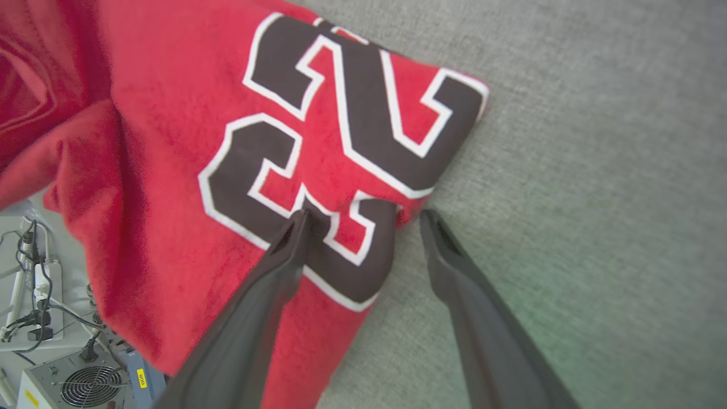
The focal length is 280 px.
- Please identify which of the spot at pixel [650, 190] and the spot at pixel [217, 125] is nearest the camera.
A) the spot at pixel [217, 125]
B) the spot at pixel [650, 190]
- B
